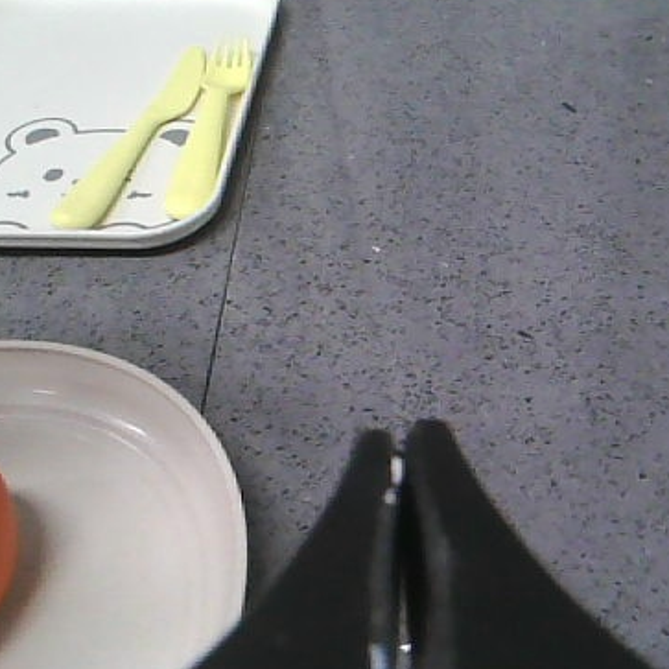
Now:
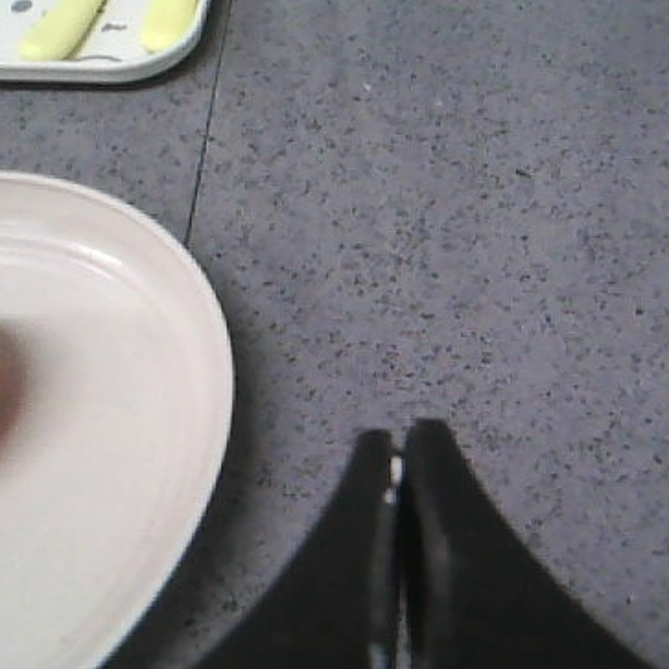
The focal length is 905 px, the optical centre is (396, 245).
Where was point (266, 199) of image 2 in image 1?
[280, 362]
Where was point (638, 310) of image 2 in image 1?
[641, 474]
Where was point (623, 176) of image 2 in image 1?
[622, 336]
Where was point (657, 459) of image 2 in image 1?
[664, 632]
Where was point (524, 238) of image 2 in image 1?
[528, 400]
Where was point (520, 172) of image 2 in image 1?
[523, 332]
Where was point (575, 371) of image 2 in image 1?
[582, 538]
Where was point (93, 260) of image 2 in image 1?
[113, 427]
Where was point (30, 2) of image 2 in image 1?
[61, 171]
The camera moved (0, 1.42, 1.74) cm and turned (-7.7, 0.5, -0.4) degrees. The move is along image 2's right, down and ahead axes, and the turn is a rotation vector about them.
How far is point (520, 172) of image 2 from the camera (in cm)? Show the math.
Same point in image 1: (523, 332)
Lens distortion: small
Without the rotation = (523, 332) rotated by (7.7, -0.5, 0.4) degrees = (514, 211)
Shift in y = 211 - 172 = 39 px
Pixels from centre = 211 - 245 = -34 px
Depth = (focal length * move down - pixels from centre * move ahead) / shift = (905 * 1.42 - (-34) * 1.74) / 39 = (1285.1 - (-59.16)) / 39 = 1344.26 / 39 = 34.5 cm
